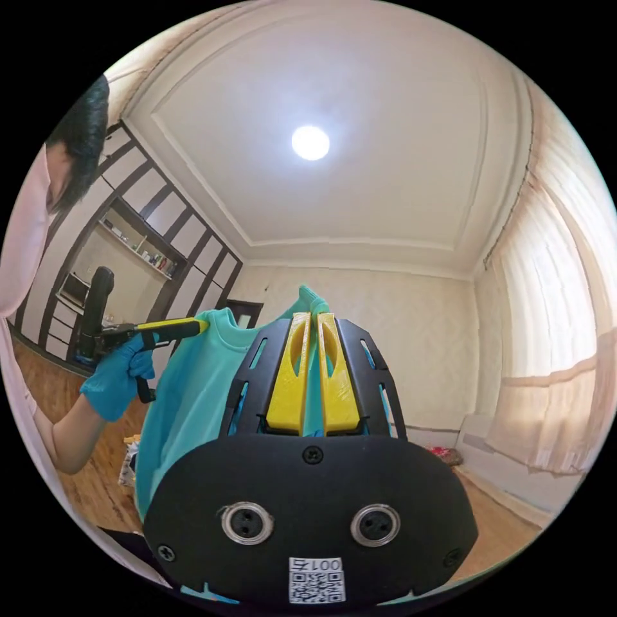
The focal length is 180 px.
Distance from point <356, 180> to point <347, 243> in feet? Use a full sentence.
The 3D distance between point <347, 243> and point <356, 180> comes to 3.5ft.
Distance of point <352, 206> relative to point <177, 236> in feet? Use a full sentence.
From point <177, 236> to point <352, 206> it is 9.8ft.
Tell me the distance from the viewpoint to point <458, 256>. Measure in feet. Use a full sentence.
In camera coordinates, point <458, 256> has a depth of 6.8ft.
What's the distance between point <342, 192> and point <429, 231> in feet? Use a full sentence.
Point <429, 231> lies at a distance from point <342, 192> of about 4.2ft.
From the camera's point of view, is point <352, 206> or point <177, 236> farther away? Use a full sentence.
Of point <177, 236> and point <352, 206>, the more remote from the camera is point <177, 236>.
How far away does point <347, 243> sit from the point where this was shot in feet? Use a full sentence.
From where the picture was taken, point <347, 243> is about 8.9ft away.
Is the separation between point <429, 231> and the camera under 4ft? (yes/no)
No.
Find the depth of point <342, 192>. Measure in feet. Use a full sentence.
In this image, the depth of point <342, 192> is roughly 6.5ft.
